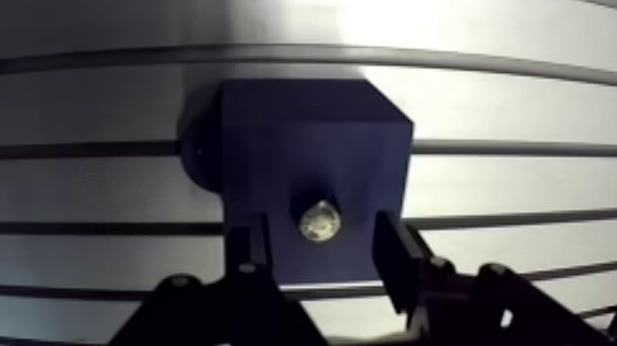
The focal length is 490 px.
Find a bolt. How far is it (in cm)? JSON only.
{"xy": [321, 217], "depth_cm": 18.3}
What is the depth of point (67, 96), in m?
0.241
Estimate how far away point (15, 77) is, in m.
0.236
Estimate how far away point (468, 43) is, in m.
0.230
